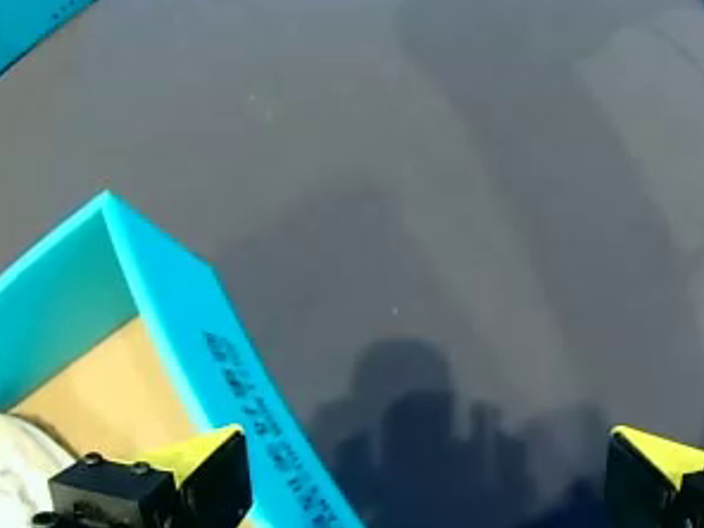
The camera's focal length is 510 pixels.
- range to the surface at (365,503) (cm): 32.0
- depth at the surface at (234,198) (cm): 39.8
- the surface at (191,27) depth from viewpoint (cm): 46.5
- the surface at (338,70) distance to camera (cm): 42.1
- the surface at (48,438) depth value (cm): 33.1
- far object the surface at (260,5) vs the surface at (350,410): surface at (260,5)
- the surface at (365,503) ↔ the surface at (234,198) distance (cm): 25.1
